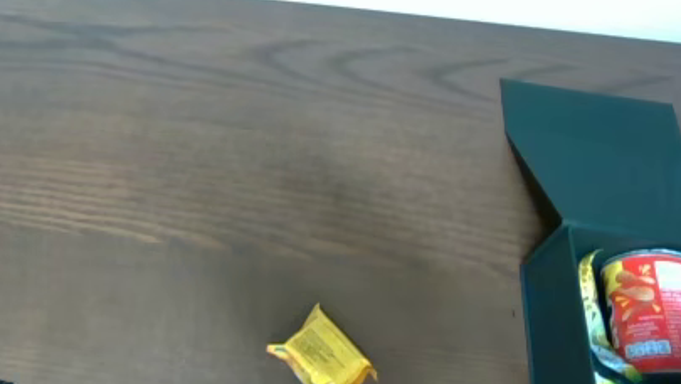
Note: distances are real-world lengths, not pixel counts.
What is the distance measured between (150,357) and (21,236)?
0.17m

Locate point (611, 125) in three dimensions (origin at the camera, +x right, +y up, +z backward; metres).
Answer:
(0.294, 0.072, -0.646)

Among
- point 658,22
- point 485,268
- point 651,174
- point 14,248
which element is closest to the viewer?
point 14,248

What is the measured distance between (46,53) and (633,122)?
2.163 ft

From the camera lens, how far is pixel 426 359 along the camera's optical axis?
0.47m

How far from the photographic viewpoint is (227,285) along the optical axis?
47.0cm

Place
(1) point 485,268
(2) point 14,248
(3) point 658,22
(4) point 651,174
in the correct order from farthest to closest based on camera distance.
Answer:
(3) point 658,22 > (4) point 651,174 > (1) point 485,268 > (2) point 14,248

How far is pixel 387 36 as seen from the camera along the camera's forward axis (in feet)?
2.22

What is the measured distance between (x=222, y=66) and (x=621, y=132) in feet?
1.46

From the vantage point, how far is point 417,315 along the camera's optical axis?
1.591 ft

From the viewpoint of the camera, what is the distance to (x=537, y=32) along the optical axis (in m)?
0.72

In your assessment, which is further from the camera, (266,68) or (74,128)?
(266,68)

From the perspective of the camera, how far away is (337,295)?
1.584 ft

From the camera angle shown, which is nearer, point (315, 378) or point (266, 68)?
point (315, 378)

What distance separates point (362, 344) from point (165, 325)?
0.547 ft

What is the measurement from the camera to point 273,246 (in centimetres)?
49.8

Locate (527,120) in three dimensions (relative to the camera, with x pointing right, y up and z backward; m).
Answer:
(0.201, 0.077, -0.631)

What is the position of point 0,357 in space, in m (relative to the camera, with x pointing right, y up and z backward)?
(-0.273, -0.133, -0.401)

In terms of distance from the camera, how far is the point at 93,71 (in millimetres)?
577

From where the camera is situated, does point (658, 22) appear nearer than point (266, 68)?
No

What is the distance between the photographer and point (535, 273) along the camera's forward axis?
19.74 inches

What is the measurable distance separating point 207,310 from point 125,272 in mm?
82

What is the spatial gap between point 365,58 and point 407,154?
140 mm
